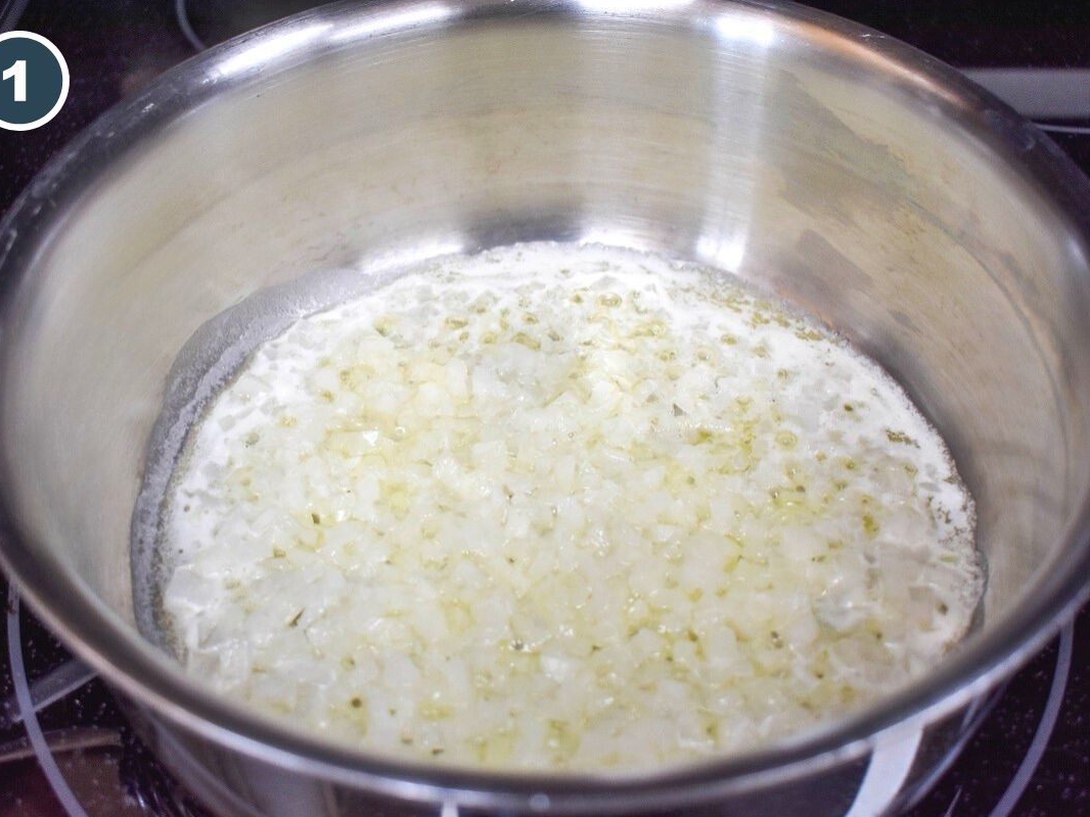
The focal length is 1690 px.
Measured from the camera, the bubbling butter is 0.367 metres away.
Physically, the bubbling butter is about 0.175 metres in length.
